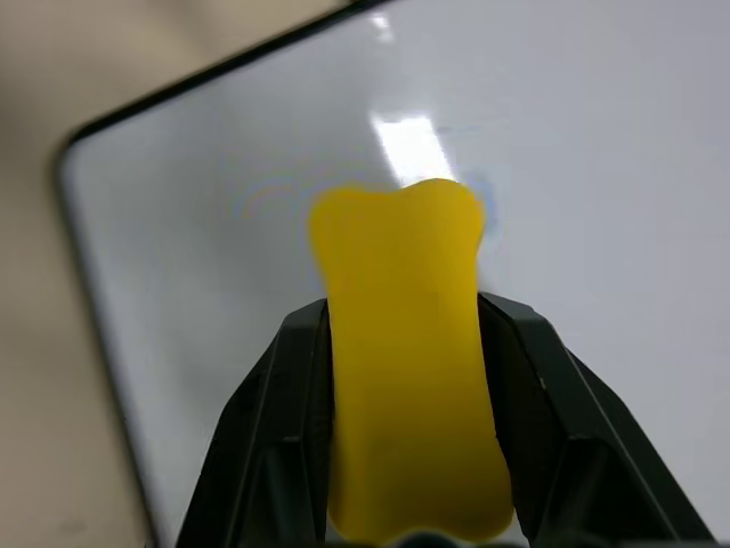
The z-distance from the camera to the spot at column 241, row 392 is 67 millimetres.
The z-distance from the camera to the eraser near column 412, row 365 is 78 millimetres.
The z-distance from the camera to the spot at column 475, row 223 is 93 millimetres.
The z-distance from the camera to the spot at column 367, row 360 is 77 millimetres.
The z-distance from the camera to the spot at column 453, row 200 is 92 millimetres.
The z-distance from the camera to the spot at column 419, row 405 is 77 millimetres.
